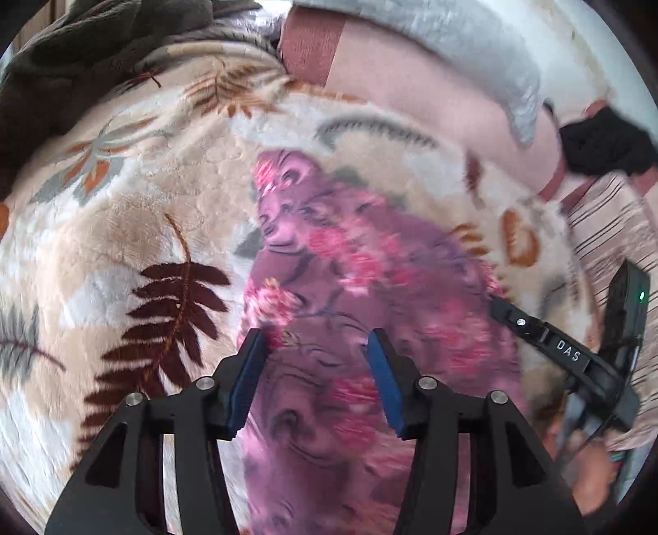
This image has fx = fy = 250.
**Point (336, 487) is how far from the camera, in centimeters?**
Close to 9.1 centimeters.

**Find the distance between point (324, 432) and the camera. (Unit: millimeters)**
Maybe 105 millimeters.

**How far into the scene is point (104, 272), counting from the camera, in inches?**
The depth is 4.5 inches.

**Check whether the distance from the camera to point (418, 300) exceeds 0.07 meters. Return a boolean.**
True

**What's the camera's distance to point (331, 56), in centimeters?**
Its depth is about 29.4 centimeters.

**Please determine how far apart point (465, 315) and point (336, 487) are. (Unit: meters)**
Close to 0.142 meters.

